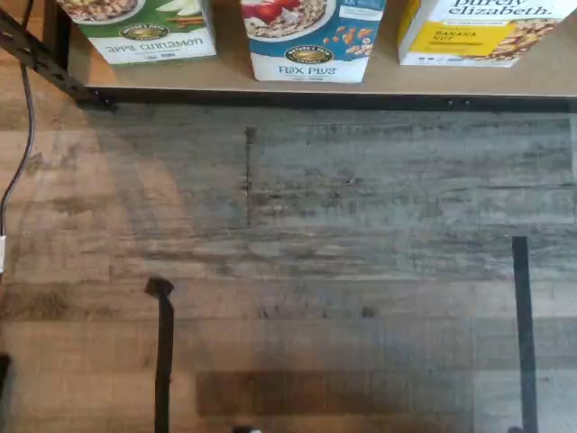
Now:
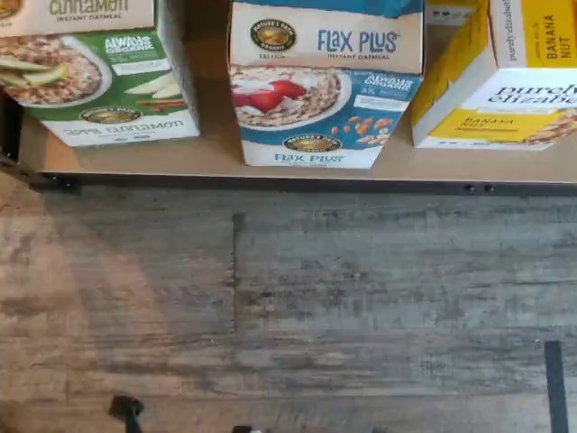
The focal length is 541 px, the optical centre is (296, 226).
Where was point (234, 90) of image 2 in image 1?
[243, 2]
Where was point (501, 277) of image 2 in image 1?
[476, 182]
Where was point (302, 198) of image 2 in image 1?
[305, 114]
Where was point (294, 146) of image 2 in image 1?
[294, 58]
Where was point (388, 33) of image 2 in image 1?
out of view
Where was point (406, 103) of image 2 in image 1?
[380, 12]
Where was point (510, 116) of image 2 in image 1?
[472, 29]
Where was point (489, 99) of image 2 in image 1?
[450, 11]
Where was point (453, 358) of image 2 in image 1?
[432, 250]
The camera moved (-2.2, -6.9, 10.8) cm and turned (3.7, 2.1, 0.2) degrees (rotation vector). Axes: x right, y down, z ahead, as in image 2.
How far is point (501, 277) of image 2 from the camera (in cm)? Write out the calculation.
Same point in image 1: (476, 182)
Lens distortion: small
Corrected for the turn = (476, 182) rotated by (-3.7, -2.1, -0.2) degrees = (454, 217)
Parallax in y = 217 - 277 = -60 px
Pixels from centre = 217 - 226 = -9 px
Depth = (focal length * move down - pixels from centre * move ahead) / parallax = (541 * (-6.9) - (-9) * 10.8) / (-60) = (-3732.9 - (-97.2)) / (-60) = -3635.7 / (-60) = 60.6 cm
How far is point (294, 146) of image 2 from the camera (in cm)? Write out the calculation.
Same point in image 1: (294, 58)
Lens distortion: small
Corrected for the turn = (294, 58) rotated by (-3.7, -2.1, -0.2) degrees = (274, 96)
Parallax in y = 96 - 146 = -50 px
Pixels from centre = 96 - 226 = -130 px
Depth = (focal length * move down - pixels from centre * move ahead) / parallax = (541 * (-6.9) - (-130) * 10.8) / (-50) = (-3732.9 - (-1404)) / (-50) = -2328.9 / (-50) = 46.6 cm
